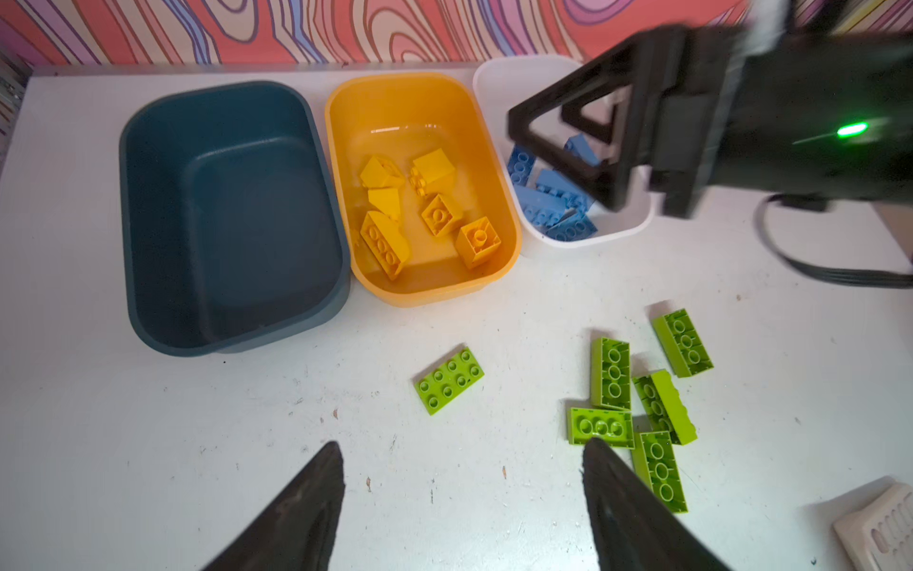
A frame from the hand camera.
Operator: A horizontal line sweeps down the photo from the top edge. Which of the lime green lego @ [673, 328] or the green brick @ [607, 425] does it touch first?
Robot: the lime green lego
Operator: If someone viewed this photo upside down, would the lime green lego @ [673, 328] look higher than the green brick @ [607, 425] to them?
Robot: no
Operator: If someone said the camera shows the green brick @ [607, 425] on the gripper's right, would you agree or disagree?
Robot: agree
